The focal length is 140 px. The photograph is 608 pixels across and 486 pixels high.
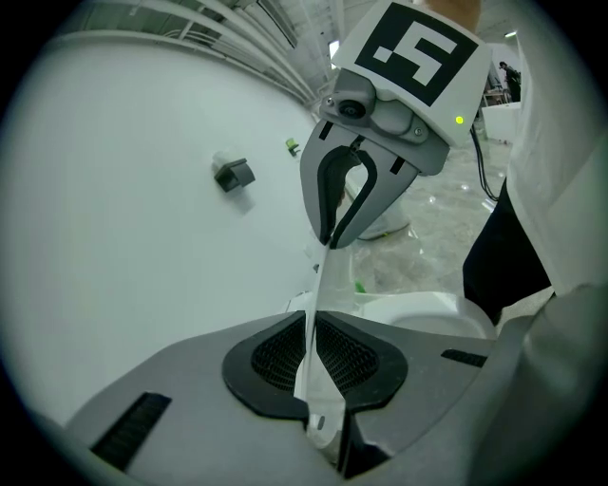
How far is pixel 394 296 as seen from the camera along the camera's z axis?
1.373ft

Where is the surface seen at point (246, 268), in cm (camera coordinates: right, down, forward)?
(-28.1, 12.6, 62.5)

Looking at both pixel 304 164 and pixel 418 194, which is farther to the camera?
pixel 418 194

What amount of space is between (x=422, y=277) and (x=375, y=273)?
33.1 cm

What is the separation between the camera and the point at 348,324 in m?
0.084

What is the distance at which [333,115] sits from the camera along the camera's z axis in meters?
0.094

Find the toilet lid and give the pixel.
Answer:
[322, 295]

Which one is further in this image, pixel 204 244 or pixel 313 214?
pixel 204 244

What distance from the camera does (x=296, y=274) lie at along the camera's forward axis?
920 mm

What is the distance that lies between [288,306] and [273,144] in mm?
1395

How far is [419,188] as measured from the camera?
142.8 centimetres

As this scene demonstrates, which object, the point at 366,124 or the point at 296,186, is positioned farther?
the point at 296,186

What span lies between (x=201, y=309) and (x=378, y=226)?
138.5 cm

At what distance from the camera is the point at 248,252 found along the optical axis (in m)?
0.661

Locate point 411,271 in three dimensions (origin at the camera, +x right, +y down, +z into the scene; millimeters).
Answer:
(706, 207, 848)

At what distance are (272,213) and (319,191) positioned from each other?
82.8 cm

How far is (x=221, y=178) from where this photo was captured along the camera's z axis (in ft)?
2.001

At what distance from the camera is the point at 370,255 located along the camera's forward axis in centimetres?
117.9
